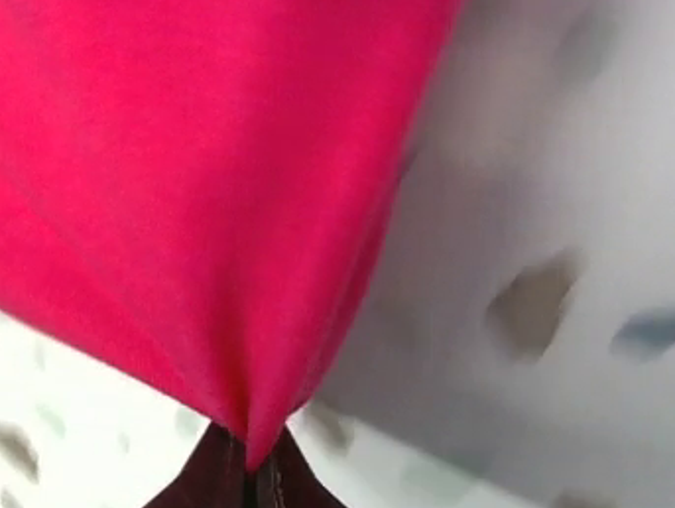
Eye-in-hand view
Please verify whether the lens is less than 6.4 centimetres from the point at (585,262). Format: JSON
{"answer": false}
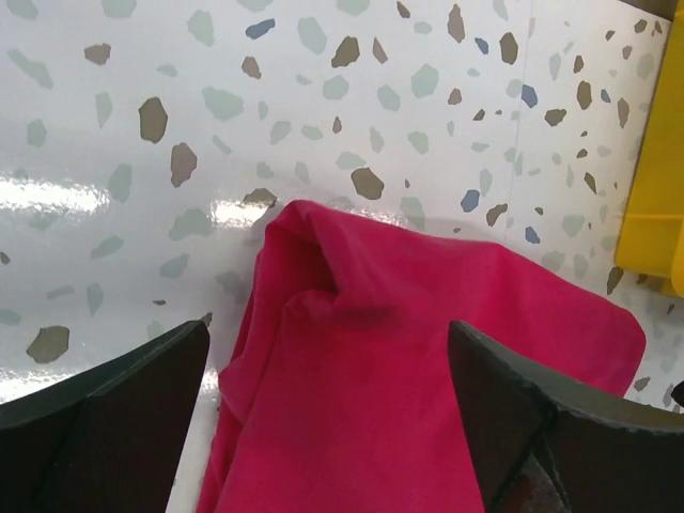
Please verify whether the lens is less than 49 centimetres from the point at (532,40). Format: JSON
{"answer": true}
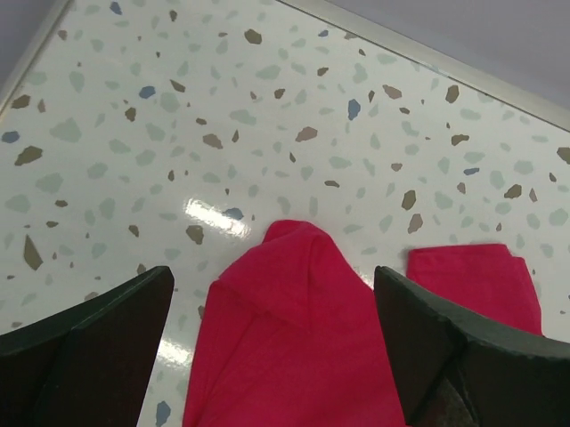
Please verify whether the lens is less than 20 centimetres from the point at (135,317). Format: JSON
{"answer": true}
